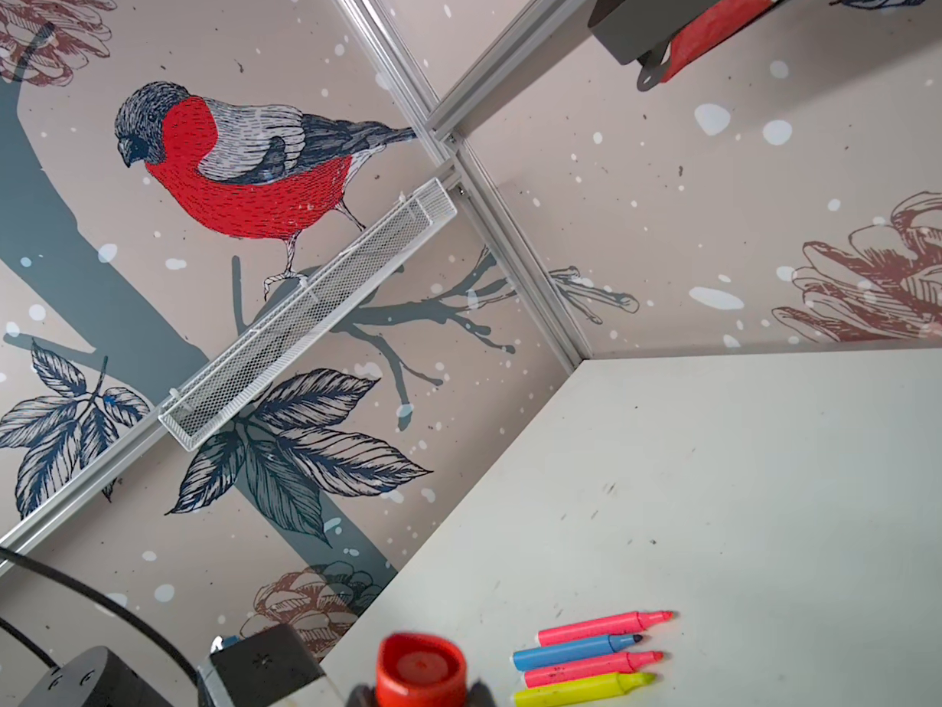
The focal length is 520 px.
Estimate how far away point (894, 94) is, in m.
0.401
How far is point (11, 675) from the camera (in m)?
0.617
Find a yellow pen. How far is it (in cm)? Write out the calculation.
Location: (608, 685)
Endpoints: (514, 701), (654, 678)
Size in the image = sqrt((654 - 514)^2 + (701 - 678)^2) = 142 px
True size: about 11.6 cm
Distance from the camera = focal length * true size / size in the image = 520 * 11.6 / 142 = 42.5 cm
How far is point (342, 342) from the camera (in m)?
0.757
